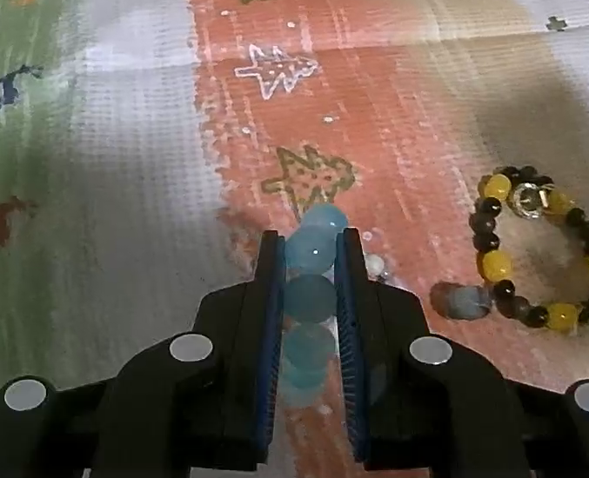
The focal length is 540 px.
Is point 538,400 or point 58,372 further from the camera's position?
point 58,372

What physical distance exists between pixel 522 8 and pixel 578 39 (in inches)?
1.72

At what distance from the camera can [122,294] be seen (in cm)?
20.5

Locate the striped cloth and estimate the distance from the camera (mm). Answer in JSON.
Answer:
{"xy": [39, 33], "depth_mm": 263}

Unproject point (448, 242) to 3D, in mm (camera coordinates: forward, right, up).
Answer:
(227, 67, -3)

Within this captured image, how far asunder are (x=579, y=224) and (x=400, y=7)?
0.543 feet

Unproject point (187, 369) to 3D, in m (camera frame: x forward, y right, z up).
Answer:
(0.079, -0.016, -0.020)

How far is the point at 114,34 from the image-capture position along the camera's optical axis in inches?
10.43

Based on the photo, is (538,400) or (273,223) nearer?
(538,400)

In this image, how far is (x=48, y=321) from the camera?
196mm

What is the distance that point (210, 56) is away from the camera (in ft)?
0.867

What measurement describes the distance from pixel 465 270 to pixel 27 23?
27.0 centimetres

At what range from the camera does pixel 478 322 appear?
211mm

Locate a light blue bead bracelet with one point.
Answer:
(311, 298)

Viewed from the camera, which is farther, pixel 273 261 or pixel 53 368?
pixel 53 368

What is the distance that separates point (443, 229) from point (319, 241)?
0.122 metres

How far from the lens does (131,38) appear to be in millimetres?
265

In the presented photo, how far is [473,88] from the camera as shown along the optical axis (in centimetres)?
26.9

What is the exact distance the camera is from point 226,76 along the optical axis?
25.9cm
